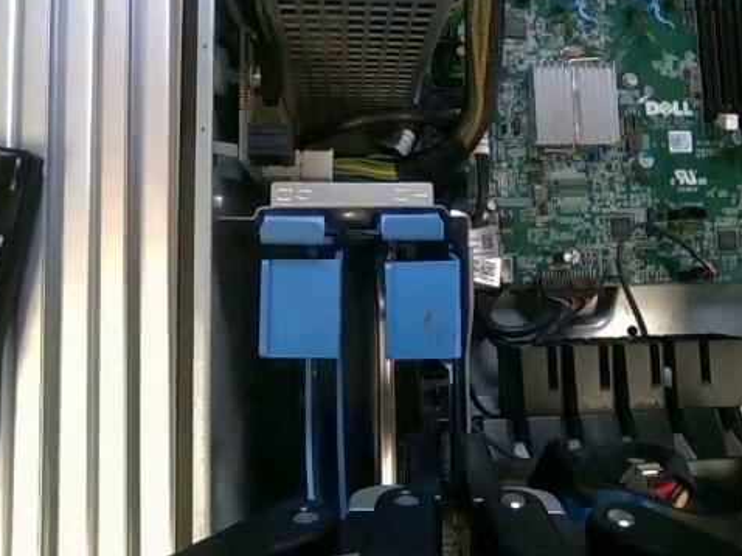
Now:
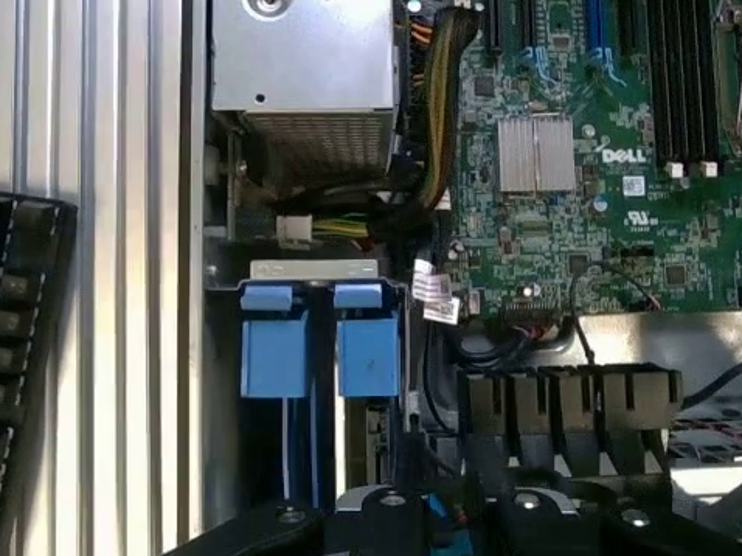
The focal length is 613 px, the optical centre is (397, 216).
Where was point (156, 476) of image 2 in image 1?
[133, 475]
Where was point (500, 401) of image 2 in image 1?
[556, 375]
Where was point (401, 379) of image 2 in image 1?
[463, 338]
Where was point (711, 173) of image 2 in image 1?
out of view
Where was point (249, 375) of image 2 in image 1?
[269, 328]
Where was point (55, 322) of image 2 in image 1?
[14, 292]
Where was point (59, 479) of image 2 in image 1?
[17, 479]
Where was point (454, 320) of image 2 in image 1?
[495, 283]
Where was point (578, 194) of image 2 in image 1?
[619, 150]
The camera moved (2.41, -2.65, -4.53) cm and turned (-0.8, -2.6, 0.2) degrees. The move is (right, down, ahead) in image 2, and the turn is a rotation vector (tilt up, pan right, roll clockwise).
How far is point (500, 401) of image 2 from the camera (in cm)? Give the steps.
Same point in image 1: (556, 375)
Lens distortion: small
Corrected for the turn = (556, 375) rotated by (0.8, 2.6, -0.2) degrees = (586, 367)
Disparity in x = 586 − 500 = 86 px
Pixels from centre = 586 − 397 = 189 px
Depth = (focal length × move right − pixels from centre × move ahead) ÷ disparity = (613 × 2.41 − 189 × (-4.53)) ÷ 86 = (1477.33 − (-856.17)) ÷ 86 = 2333.5 ÷ 86 = 27.1 cm
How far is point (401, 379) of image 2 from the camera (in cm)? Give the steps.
Same point in image 1: (463, 338)
Lens distortion: small
Corrected for the turn = (463, 338) rotated by (0.8, 2.6, -0.2) degrees = (491, 330)
Disparity in x = 491 − 401 = 90 px
Pixels from centre = 491 − 397 = 94 px
Depth = (focal length × move right − pixels from centre × move ahead) ÷ disparity = (613 × 2.41 − 94 × (-4.53)) ÷ 90 = (1477.33 − (-425.82)) ÷ 90 = 1903.15 ÷ 90 = 21.1 cm
